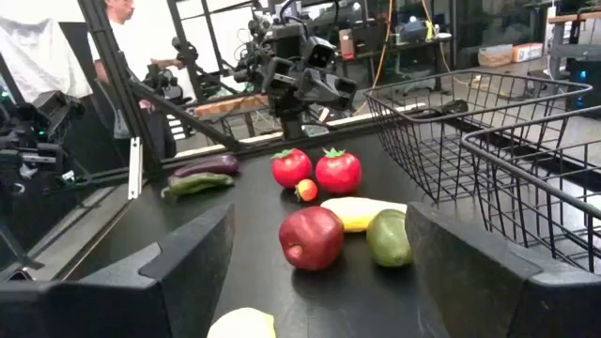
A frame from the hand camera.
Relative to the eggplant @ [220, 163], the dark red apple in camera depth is closer.
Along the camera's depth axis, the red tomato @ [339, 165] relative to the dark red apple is farther.
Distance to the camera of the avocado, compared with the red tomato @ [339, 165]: closer.
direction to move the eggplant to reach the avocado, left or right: right
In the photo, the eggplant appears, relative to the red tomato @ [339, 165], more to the left.
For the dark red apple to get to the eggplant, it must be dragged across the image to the left.
